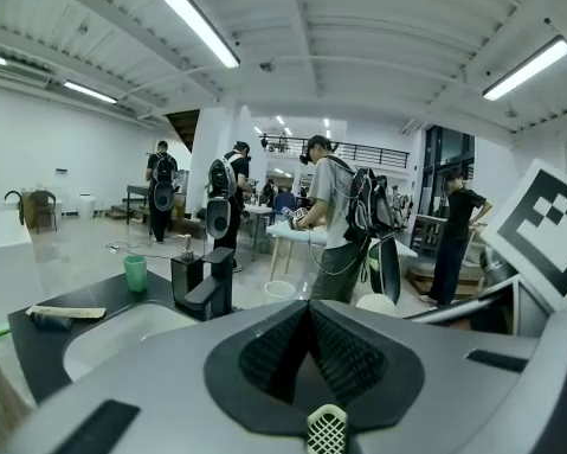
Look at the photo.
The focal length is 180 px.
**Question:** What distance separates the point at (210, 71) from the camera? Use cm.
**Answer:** 236.4 cm

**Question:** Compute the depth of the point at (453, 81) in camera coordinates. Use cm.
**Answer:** 117.7 cm

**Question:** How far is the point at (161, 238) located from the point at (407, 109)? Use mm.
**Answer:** 4934 mm

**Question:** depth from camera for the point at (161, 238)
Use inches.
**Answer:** 121.7 in

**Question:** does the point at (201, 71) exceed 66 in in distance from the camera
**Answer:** Yes

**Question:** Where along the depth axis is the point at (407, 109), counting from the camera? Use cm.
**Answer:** 221.6 cm

